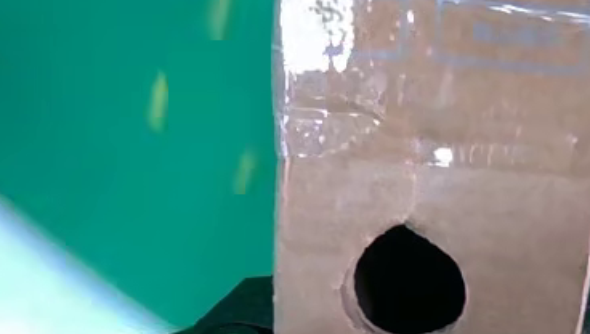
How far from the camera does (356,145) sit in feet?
0.343

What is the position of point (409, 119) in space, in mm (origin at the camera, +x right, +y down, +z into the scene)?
(17, -7, 103)

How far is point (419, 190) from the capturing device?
0.105 m

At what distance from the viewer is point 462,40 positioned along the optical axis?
99 mm

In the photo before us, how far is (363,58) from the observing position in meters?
0.102

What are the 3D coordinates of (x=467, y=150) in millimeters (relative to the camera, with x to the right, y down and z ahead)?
(26, -3, 102)

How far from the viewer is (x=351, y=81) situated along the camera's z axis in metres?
0.103

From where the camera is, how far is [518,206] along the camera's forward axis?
0.337 feet

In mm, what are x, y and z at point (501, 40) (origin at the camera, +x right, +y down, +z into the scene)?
(29, -18, 98)

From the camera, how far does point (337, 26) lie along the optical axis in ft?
0.333

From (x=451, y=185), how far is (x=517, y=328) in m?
0.026

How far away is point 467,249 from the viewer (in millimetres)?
105

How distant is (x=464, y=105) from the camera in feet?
0.331
